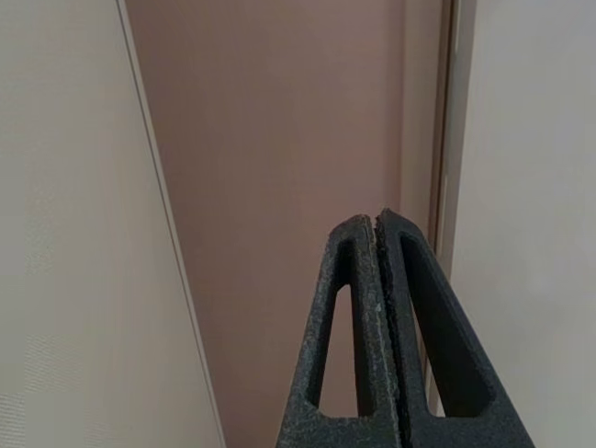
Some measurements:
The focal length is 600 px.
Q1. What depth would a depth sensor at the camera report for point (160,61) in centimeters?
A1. approx. 60.1 centimeters

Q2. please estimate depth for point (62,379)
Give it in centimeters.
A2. approx. 28.3 centimeters

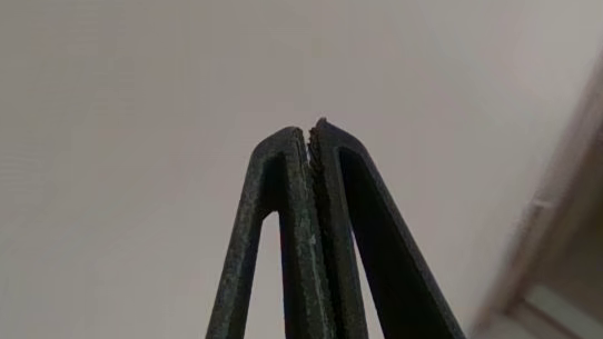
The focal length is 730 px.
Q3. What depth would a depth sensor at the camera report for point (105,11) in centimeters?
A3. approx. 22.7 centimeters

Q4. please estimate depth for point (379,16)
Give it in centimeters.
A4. approx. 37.7 centimeters

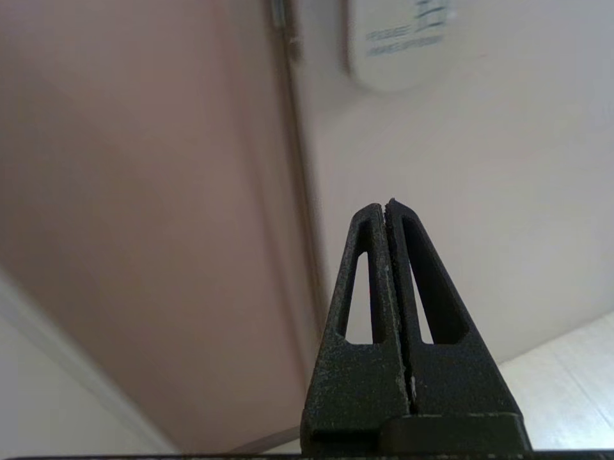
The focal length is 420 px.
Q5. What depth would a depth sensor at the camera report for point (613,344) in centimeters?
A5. approx. 100.6 centimeters

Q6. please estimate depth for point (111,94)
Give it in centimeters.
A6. approx. 40.2 centimeters

